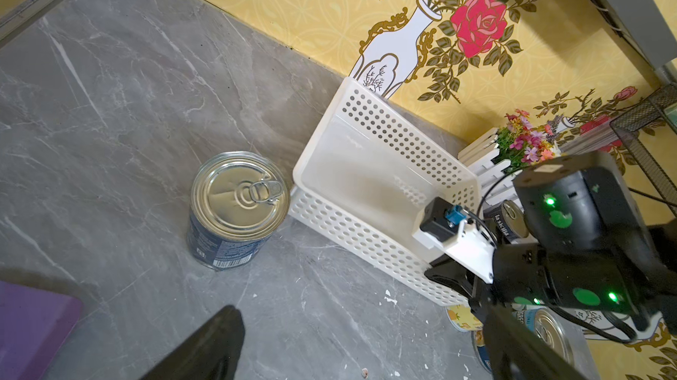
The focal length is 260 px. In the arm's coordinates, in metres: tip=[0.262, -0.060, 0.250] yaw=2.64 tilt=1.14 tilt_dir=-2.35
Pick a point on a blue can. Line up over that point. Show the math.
Blue can: at (239, 196)
Going straight down, the gripper lands at: (239, 346)
Offset right in the image ~ -0.044 m
Offset up in the image ~ 0.106 m
Image right, in the arm's axes = (cos(yaw), sin(yaw)) = (cos(2.64), sin(2.64)) = (-0.877, 0.481)
Image up, in the arm's axes = (-sin(yaw), cos(yaw)) = (-0.481, -0.877)
Move = offset right * image right + offset up * image up = -0.044 * (-0.877, 0.481) + 0.106 * (-0.481, -0.877) = (-0.012, -0.114) m
Goal = tip + move = (0.262, -0.060) + (-0.012, -0.114) = (0.250, -0.174) m
Length of the move = sqrt((-0.012)**2 + (-0.114)**2) = 0.115 m
Lined up to begin with (within 0.02 m)? 0.115 >= 0.02, so no
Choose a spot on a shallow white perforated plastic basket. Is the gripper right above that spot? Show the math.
Shallow white perforated plastic basket: at (371, 169)
Going straight down, the gripper lands at: (239, 346)
Offset right in the image ~ 0.173 m
Offset up in the image ~ 0.277 m
Image right, in the arm's axes = (cos(yaw), sin(yaw)) = (cos(2.64), sin(2.64)) = (-0.877, 0.481)
Image up, in the arm's axes = (-sin(yaw), cos(yaw)) = (-0.481, -0.877)
Move = offset right * image right + offset up * image up = 0.173 * (-0.877, 0.481) + 0.277 * (-0.481, -0.877) = (-0.285, -0.160) m
Goal = tip + move = (0.262, -0.060) + (-0.285, -0.160) = (-0.023, -0.220) m
Length of the move = sqrt((-0.285)**2 + (-0.160)**2) = 0.327 m
Lined up (within 0.02 m)? 0.327 >= 0.02, so no
